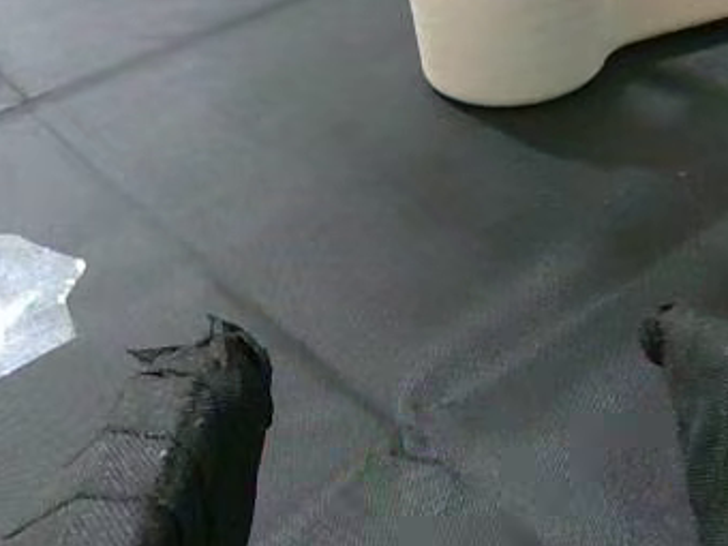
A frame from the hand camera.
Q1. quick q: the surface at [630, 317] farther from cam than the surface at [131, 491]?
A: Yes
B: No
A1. A

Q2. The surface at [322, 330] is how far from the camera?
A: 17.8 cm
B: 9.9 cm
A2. A

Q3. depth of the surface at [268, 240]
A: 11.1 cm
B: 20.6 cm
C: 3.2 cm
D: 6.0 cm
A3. B

